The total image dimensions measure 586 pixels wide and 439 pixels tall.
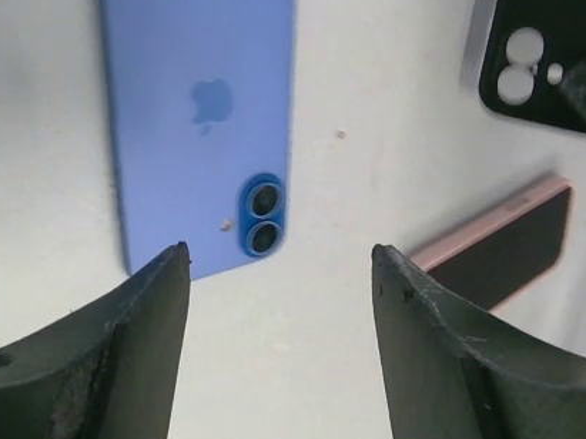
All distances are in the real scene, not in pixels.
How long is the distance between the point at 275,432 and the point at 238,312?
3.69 inches

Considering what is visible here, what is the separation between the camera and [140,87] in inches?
7.13

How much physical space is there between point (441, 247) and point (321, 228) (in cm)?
8.8

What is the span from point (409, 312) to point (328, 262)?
174 mm

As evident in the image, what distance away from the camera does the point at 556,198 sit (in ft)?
1.169

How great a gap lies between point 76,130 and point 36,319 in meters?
0.072

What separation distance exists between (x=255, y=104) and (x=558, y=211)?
0.810 feet

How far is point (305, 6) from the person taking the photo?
8.23 inches

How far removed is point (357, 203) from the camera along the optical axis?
27.2cm

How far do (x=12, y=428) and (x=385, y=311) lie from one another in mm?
88

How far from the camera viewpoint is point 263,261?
0.254m

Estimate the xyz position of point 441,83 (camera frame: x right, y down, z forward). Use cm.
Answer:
(7.2, -6.7, 26.9)

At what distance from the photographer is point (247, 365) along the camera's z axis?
27.7 centimetres

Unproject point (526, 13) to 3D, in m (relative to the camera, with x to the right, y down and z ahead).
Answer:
(0.105, -0.092, 0.245)

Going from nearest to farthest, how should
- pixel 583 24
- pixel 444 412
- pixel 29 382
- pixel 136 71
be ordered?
pixel 29 382 < pixel 444 412 < pixel 136 71 < pixel 583 24

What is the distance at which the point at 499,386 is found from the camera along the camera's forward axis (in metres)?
0.062

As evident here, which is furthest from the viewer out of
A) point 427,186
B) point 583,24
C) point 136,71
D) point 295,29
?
point 427,186

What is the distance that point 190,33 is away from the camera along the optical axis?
18.2 cm

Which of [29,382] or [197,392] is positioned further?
[197,392]

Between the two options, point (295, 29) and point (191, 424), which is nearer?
point (295, 29)

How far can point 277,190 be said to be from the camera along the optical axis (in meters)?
0.230

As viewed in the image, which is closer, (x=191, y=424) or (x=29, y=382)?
(x=29, y=382)

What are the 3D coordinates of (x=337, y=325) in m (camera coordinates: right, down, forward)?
(0.024, 0.057, 0.304)
